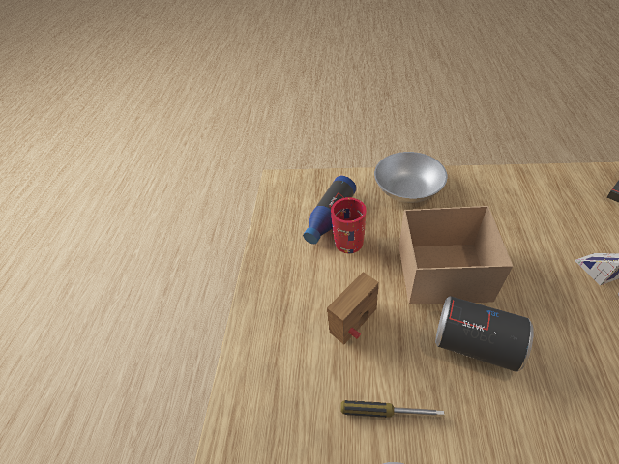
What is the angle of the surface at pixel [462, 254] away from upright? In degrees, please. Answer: 90
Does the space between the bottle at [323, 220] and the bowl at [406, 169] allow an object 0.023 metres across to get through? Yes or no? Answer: Yes.
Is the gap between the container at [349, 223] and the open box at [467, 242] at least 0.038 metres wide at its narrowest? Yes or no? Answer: Yes.
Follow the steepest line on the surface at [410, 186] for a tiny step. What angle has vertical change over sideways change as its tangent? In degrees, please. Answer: 0
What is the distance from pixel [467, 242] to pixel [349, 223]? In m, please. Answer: 0.220
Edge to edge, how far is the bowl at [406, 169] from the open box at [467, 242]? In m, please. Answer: 0.079
